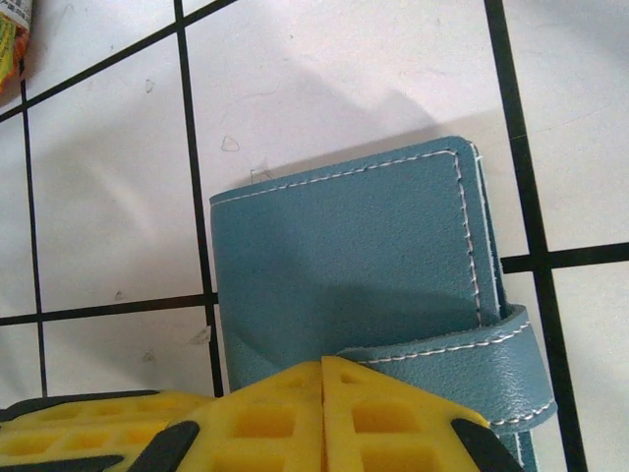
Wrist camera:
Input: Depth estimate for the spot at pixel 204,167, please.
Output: 13.4 cm.
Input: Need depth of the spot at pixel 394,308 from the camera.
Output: 8.9 cm.
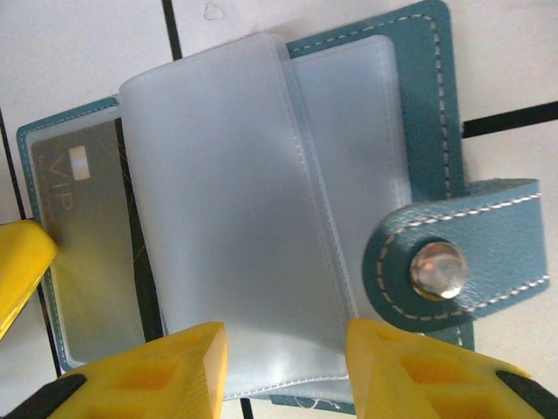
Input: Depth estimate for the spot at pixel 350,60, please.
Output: 8.1 cm.
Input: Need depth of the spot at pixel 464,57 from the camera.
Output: 7.8 cm.
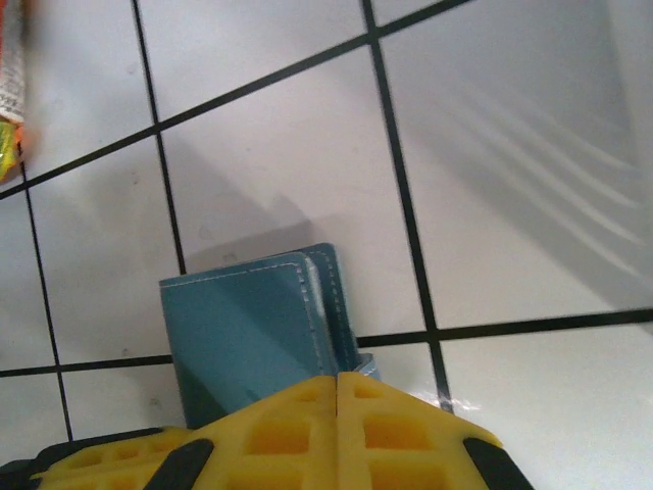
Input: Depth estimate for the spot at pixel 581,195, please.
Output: 11.0 cm.
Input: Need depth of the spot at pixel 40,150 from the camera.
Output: 20.8 cm.
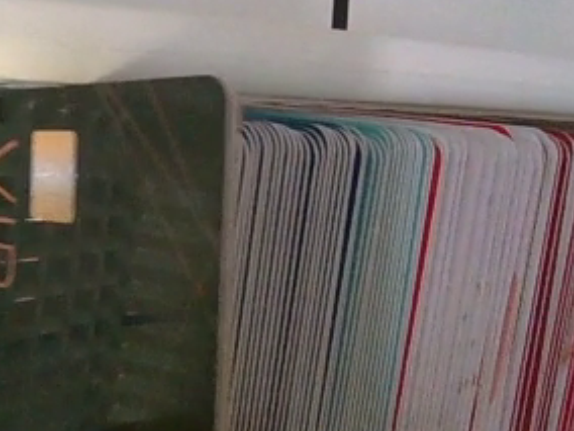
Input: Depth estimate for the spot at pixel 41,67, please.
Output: 8.2 cm.
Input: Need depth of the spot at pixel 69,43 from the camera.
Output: 8.5 cm.
